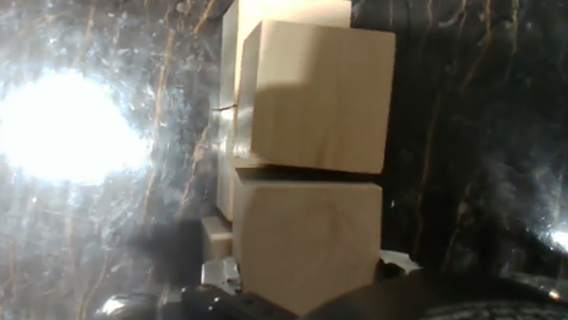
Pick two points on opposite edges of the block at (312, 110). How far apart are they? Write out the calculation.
Real span ≈ 5.0 cm
Endpoints: (307, 167), (321, 26)
Span in the image = √((321 - 307)² + (167 - 26)²) = 142 px
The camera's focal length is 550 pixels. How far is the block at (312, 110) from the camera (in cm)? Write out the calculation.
Depth = focal length · real span / span in the image = 550 · 5.0 / 142 = 19.4 cm
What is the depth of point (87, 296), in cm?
28.2
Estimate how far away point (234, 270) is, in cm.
18.9
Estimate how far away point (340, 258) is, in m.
0.193
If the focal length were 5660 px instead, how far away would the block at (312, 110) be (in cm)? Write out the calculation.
Depth = focal length · real span / span in the image = 5660 · 5.0 / 142 = 199.3 cm
